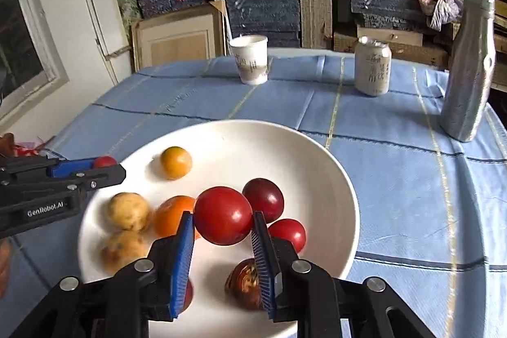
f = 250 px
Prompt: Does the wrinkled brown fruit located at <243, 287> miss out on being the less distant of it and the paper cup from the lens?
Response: no

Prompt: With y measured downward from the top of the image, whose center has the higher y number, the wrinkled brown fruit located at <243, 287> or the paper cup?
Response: the wrinkled brown fruit

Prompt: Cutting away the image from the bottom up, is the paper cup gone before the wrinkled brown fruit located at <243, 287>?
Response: no

